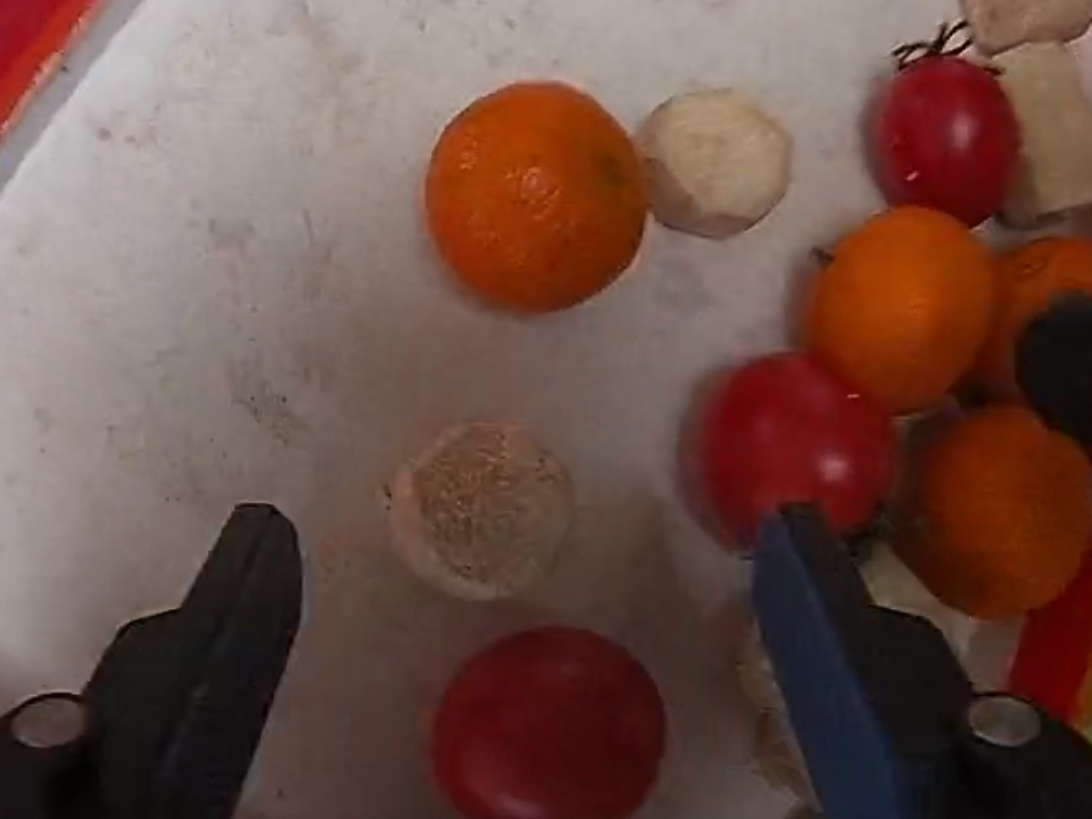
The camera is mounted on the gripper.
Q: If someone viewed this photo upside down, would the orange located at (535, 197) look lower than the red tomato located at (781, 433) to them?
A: yes
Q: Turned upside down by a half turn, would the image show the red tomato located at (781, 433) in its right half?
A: no
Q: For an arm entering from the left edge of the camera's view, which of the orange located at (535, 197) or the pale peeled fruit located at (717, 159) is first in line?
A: the orange
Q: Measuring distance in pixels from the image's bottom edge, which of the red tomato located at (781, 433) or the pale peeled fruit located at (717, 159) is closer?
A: the red tomato
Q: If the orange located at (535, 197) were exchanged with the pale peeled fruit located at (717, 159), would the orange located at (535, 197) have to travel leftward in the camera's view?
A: no
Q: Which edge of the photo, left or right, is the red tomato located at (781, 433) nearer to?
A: right
